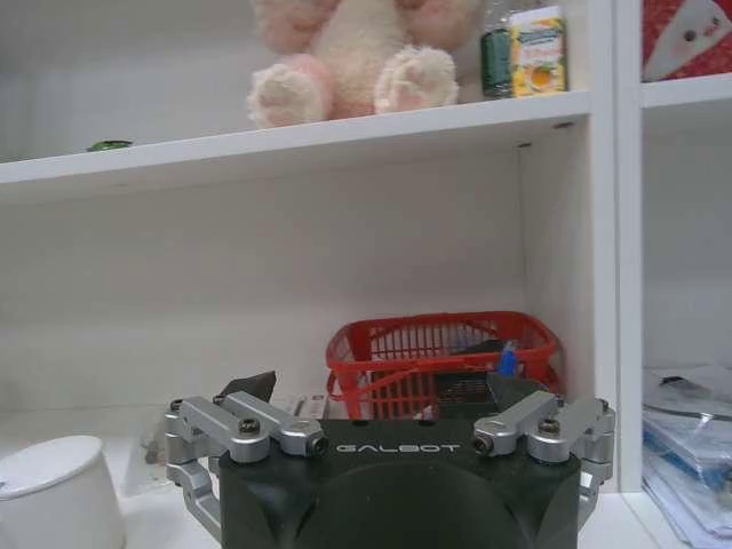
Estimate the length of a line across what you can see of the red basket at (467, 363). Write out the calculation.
Real size ≈ 22.5 cm
Opposite edges: (330, 373), (551, 357)
Apparent size = √((551 - 330)² + (373 - 357)²) = 222 px
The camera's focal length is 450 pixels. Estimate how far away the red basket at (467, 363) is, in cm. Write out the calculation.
Distance from the camera = focal length × real size / apparent size = 450 × 22.5 / 222 = 45.6 cm
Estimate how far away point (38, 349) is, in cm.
70.3
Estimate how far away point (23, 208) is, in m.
0.666
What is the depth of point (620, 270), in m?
0.362
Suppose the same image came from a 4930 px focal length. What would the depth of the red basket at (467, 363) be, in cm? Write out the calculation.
Distance from the camera = focal length × real size / apparent size = 4930 × 22.5 / 222 = 499.7 cm
